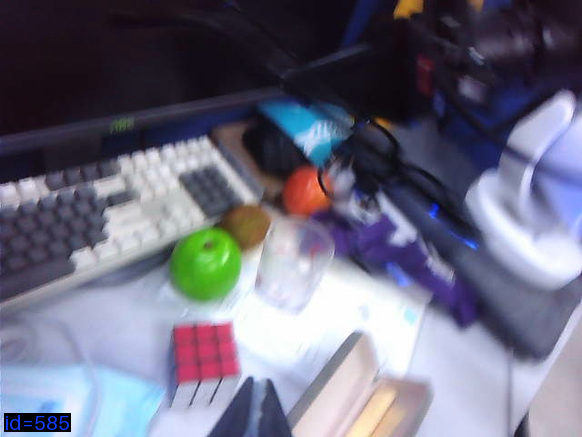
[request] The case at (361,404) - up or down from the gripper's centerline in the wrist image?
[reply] down
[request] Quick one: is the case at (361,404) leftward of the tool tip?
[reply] no
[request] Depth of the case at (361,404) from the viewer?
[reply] 0.429 metres
